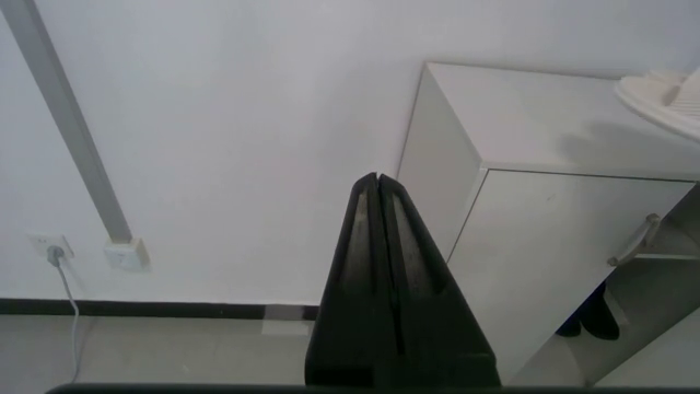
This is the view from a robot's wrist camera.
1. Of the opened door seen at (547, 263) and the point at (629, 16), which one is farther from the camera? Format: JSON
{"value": "point at (629, 16)"}
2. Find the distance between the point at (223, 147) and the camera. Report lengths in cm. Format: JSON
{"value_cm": 52.5}
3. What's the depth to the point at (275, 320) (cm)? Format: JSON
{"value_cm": 82.2}
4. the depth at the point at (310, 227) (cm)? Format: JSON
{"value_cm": 64.4}
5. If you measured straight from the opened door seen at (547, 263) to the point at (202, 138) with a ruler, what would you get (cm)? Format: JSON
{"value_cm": 47.0}
